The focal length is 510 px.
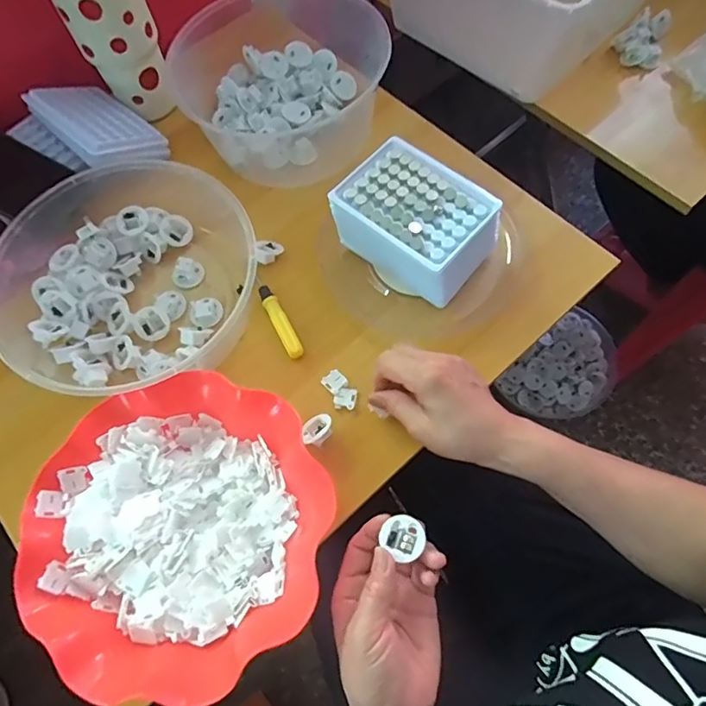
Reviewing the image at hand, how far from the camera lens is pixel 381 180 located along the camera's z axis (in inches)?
18.60

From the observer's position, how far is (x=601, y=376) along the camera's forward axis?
989 millimetres

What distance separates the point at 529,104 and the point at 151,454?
0.614m

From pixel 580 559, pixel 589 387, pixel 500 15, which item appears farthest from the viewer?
pixel 589 387

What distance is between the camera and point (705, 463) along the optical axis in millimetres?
993

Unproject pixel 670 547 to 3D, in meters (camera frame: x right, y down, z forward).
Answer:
(0.232, 0.142, 0.374)

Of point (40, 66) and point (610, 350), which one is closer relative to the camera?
point (40, 66)

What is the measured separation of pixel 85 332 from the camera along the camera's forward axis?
0.501 m

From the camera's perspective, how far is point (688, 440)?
1008 mm

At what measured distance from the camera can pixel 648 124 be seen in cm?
68.7

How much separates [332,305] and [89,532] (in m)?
0.279

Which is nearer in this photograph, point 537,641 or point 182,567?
point 182,567

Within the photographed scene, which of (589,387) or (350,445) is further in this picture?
(589,387)

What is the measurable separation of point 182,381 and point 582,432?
0.859 m

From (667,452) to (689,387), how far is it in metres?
0.152

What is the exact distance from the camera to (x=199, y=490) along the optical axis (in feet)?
1.370

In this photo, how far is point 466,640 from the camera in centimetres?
48.1

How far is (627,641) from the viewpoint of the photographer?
31.5cm

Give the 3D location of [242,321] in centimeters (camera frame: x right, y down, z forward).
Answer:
(-10.8, -3.1, 50.1)

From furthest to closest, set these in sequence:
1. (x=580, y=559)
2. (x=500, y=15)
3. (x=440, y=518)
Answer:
(x=500, y=15) → (x=440, y=518) → (x=580, y=559)

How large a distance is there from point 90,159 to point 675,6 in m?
0.900

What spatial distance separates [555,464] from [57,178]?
0.565 metres

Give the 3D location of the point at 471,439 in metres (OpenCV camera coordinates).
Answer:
(0.089, 0.065, 0.386)
